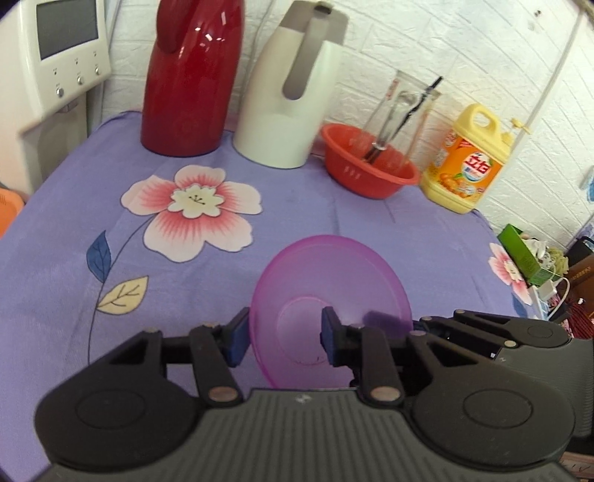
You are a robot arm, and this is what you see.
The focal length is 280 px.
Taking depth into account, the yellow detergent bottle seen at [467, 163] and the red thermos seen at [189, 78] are 0.51 m apart.
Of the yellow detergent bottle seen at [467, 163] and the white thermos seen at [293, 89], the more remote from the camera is the yellow detergent bottle.
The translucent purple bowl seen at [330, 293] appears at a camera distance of 0.17 m.
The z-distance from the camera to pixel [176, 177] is 0.31 m.
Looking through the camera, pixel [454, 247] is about 0.44 m away.
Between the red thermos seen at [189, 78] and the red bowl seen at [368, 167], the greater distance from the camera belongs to the red bowl.
